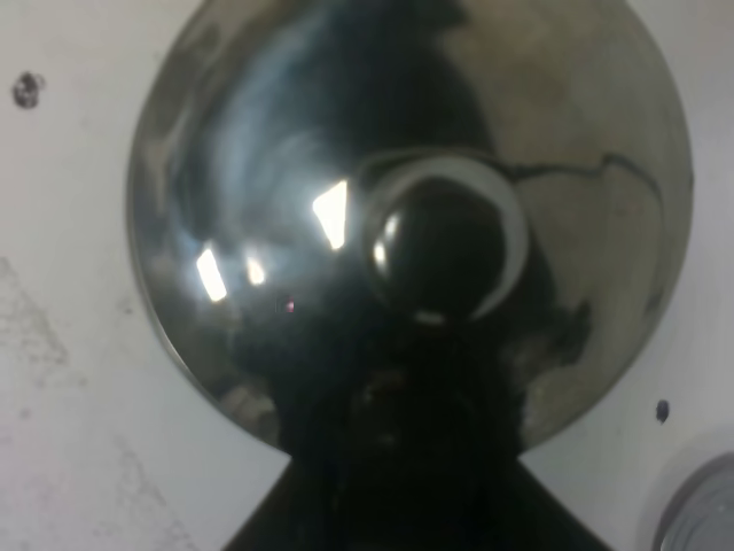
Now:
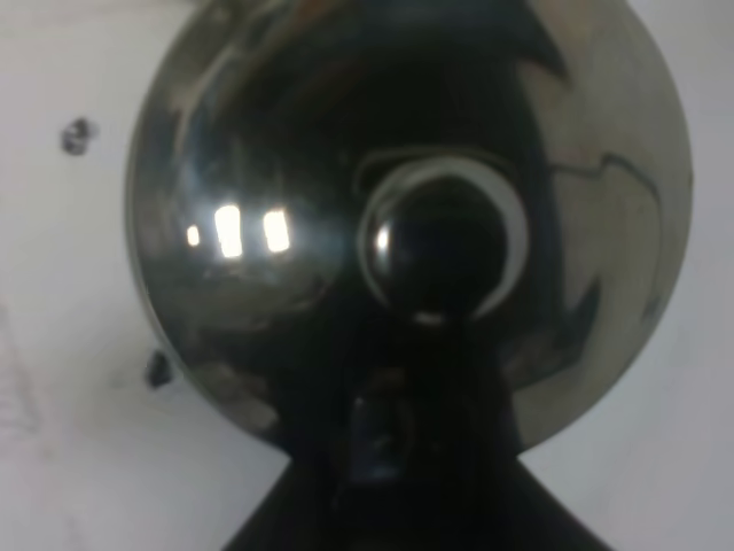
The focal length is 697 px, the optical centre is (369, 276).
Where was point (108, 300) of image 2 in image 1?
[95, 235]
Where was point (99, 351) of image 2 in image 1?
[100, 283]
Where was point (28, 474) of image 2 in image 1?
[66, 401]
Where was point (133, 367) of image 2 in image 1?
[137, 293]
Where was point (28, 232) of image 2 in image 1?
[7, 186]
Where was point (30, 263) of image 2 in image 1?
[16, 213]
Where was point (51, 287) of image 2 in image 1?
[40, 232]
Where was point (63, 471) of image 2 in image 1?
[98, 394]
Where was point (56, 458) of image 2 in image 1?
[88, 384]
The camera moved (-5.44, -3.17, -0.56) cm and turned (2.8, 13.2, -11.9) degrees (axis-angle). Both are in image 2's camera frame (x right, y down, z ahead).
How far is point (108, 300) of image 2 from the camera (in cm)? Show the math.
In image 1: (95, 235)
Lens distortion: small
Without the rotation = (95, 235) rotated by (-2.8, -13.2, 11.9) degrees = (-97, 185)
Parallax in x = -97 - 108 = -205 px
Pixels from centre = -97 - 369 = -466 px
Depth = (focal length * move right - pixels from centre * move ahead) / parallax = (697 * (-5.44) - (-466) * (-0.56)) / (-205) = (-3791.68 - 260.96) / (-205) = -4052.64 / (-205) = 19.8 cm
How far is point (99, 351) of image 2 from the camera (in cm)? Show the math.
In image 1: (100, 283)
Lens distortion: small
Without the rotation = (100, 283) rotated by (-2.8, -13.2, 11.9) degrees = (-104, 239)
Parallax in x = -104 - 99 = -203 px
Pixels from centre = -104 - 369 = -473 px
Depth = (focal length * move right - pixels from centre * move ahead) / parallax = (697 * (-5.44) - (-473) * (-0.56)) / (-203) = (-3791.68 - 264.88) / (-203) = -4056.56 / (-203) = 20.0 cm
